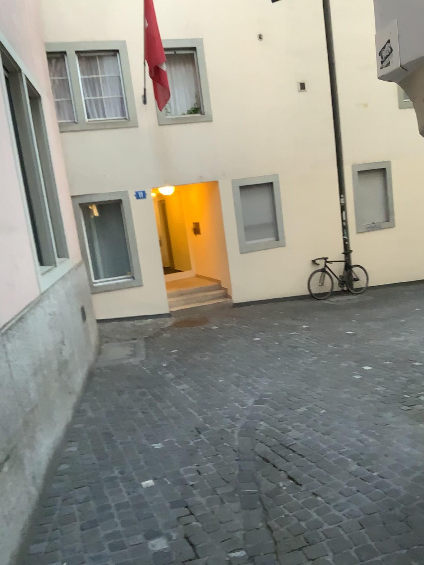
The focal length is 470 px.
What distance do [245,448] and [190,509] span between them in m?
0.81

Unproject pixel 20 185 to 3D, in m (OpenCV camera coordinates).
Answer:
(-1.62, -0.77, 3.99)

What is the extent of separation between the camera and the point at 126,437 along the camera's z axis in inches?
151

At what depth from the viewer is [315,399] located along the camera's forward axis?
425 cm

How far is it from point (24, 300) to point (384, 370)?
3.52m

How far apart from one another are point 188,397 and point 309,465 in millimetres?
1843

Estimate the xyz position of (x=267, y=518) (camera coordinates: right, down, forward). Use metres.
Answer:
(0.31, 1.32, 2.57)

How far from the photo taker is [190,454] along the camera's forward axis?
3434 mm

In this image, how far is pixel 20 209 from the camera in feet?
12.4

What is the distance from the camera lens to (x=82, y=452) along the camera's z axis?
3611mm

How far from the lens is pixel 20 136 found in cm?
491

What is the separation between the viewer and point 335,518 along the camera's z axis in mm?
2459

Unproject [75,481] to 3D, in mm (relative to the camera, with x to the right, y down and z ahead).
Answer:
(-911, 1374, 3164)

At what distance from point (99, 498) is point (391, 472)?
5.83 feet

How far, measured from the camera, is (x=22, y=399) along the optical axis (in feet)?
9.73

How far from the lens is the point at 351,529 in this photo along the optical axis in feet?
7.71
